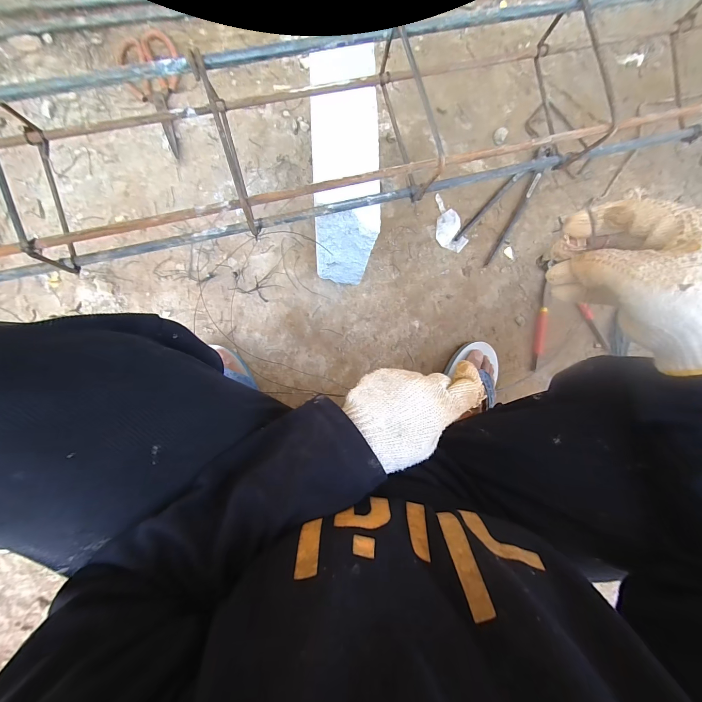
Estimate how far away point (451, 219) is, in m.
0.55
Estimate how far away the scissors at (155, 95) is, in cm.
48.2
